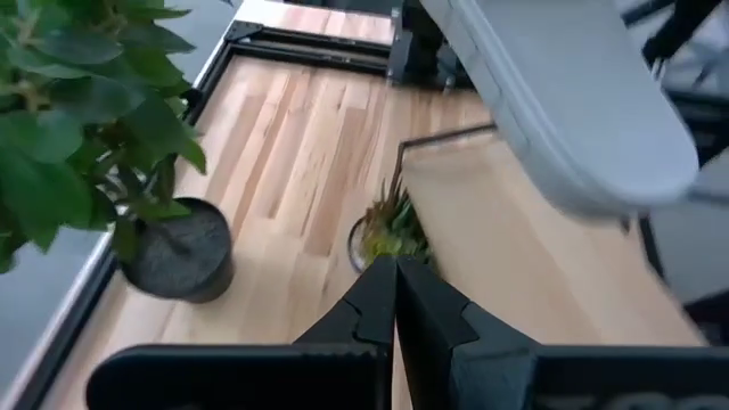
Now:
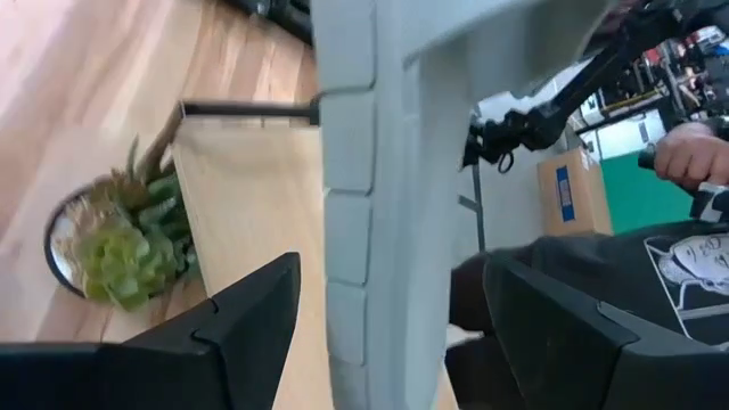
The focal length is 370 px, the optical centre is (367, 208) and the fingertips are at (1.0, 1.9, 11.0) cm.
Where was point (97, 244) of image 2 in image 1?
[372, 246]
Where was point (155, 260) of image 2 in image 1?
[405, 252]
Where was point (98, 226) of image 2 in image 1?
[372, 235]
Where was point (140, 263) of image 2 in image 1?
[397, 254]
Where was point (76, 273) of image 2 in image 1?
[364, 264]
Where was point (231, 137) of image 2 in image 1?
[443, 159]
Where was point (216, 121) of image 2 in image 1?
[427, 152]
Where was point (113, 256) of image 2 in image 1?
[382, 251]
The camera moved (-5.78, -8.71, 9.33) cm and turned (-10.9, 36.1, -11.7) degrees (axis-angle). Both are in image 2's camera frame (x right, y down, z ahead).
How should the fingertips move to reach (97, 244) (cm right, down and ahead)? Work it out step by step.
In image 1: (372, 246)
Lens distortion: small
Without the rotation = (372, 246) rotated by (10.9, -36.1, 11.7) degrees = (104, 146)
Parallax in y = 146 − 244 = -98 px
Pixels from centre = 146 − 208 = -62 px
Depth = (focal length × move down − pixels from centre × move ahead) / parallax = (370 × (-8.71) − (-62) × 9.33) / (-98) = (-3222.7 − (-578.46)) / (-98) = -2644.24 / (-98) = 27.0 cm
Right of the camera ≈ -20.0 cm
Down from the camera ≈ 2.6 cm
Offset = (right, down, depth) − fingertips = (-20.0, 2.6, 27.0) − (1.0, 1.9, 11.0) = (-21.0, 0.7, 16.0) cm
If I closed now, would that point be between the fingertips? no
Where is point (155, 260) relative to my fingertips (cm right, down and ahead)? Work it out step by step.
In image 1: (405, 252)
Lens distortion: small
Without the rotation = (405, 252) rotated by (10.9, -36.1, 11.7) degrees = (149, 161)
Parallax in y = 161 − 260 = -99 px
Pixels from centre = 161 − 208 = -47 px
Depth = (focal length × move down − pixels from centre × move ahead) / parallax = (370 × (-8.71) − (-47) × 9.33) / (-99) = (-3222.7 − (-438.51)) / (-99) = -2784.19 / (-99) = 28.1 cm
Right of the camera = (x − centre x) × depth / focal length = (155 − 367) × 28.1 / 370 = -16.1 cm
Down from the camera = (y − centre y) × depth / focal length = (260 − 208) × 28.1 / 370 = 3.9 cm
Offset = (right, down, depth) − fingertips = (-16.1, 3.9, 28.1) − (1.0, 1.9, 11.0) = (-17.1, 2.0, 17.1) cm
If I closed now, would that point be between the fingertips? no
